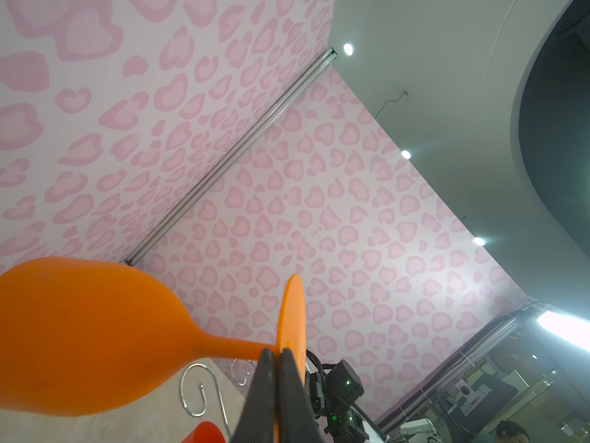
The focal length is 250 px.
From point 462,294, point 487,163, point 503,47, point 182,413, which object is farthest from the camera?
point 487,163

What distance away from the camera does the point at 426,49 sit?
76.22 inches

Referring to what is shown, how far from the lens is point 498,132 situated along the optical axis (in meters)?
1.984

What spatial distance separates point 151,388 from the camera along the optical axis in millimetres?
128

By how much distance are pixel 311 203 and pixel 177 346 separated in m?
0.764

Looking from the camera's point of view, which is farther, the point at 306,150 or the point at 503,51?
the point at 503,51

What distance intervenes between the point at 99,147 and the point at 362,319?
88.7cm

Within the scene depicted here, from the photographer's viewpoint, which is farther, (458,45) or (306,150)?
(458,45)

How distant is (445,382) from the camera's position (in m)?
0.893

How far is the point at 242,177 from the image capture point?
849 millimetres

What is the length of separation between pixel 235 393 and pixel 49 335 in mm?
862

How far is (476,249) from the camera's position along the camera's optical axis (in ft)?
2.985

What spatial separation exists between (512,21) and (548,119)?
0.831 metres

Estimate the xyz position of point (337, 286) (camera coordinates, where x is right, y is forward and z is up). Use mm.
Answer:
(148, 901, -216)

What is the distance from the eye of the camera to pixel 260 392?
0.230 ft

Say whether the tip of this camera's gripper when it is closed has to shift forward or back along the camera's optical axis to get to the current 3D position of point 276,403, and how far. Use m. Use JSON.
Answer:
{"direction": "back", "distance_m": 0.017}

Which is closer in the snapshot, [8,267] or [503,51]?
[8,267]

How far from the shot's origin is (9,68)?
0.683 ft

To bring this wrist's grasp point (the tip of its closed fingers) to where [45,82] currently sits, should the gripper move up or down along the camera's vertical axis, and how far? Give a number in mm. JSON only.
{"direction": "up", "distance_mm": 190}

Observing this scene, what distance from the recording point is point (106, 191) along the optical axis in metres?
0.454

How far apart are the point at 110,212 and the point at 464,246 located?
106.9cm

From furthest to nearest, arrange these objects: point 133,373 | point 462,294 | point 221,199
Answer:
point 462,294 > point 221,199 > point 133,373

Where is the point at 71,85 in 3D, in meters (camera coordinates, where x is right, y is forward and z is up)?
(-0.259, 0.265, 0.147)

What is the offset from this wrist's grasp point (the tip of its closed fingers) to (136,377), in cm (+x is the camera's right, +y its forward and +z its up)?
(-7.1, 2.5, -2.3)

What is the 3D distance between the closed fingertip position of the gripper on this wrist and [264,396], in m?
0.026

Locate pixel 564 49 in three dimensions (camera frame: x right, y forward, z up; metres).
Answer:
(1.705, 1.740, 1.025)

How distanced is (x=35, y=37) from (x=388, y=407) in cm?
121.5
